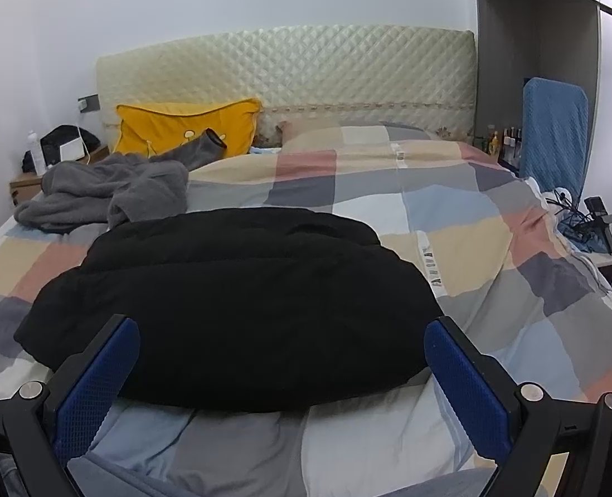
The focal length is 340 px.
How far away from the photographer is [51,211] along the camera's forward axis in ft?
2.576

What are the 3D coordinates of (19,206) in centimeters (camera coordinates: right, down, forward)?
(-86.9, -10.6, 77.1)

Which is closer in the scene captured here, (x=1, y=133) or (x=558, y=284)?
(x=558, y=284)

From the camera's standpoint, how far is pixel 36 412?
0.182 ft

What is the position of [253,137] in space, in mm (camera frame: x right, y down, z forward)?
(-218, -471, 1390)

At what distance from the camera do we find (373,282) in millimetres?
403

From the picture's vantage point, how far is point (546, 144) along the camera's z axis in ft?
3.209

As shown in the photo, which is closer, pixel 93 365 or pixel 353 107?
pixel 93 365

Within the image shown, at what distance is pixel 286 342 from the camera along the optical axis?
356 millimetres

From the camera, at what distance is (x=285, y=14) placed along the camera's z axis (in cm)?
119.3

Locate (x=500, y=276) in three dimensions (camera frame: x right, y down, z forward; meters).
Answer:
(0.368, 0.059, 0.571)

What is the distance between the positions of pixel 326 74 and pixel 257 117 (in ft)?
1.105

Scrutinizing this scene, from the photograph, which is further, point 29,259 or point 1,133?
point 1,133

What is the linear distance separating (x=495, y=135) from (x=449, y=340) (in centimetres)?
155.9

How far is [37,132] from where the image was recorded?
134.6 cm

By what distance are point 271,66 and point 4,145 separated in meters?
1.347

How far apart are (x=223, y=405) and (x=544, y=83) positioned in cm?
130.4

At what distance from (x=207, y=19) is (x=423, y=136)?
1.035m

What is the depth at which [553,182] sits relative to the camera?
104.1cm

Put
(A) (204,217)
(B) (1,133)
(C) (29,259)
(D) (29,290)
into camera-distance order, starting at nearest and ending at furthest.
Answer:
1. (A) (204,217)
2. (D) (29,290)
3. (C) (29,259)
4. (B) (1,133)

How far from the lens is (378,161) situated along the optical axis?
3.374ft

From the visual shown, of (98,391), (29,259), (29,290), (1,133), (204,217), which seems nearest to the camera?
(98,391)

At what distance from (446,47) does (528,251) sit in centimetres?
101.9
